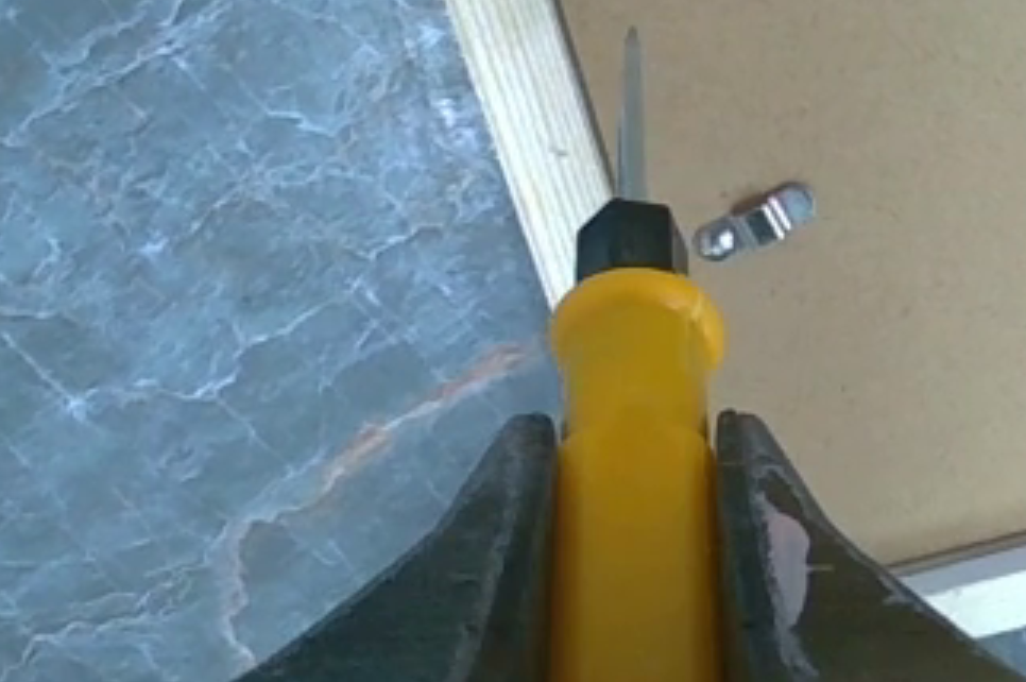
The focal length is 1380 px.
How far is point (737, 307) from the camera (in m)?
0.256
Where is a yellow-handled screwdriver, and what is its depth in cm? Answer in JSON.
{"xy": [635, 556], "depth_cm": 11.3}
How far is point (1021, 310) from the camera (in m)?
0.260
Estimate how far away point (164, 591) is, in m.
0.290
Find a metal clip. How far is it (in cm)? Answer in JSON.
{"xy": [753, 224], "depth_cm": 24.6}
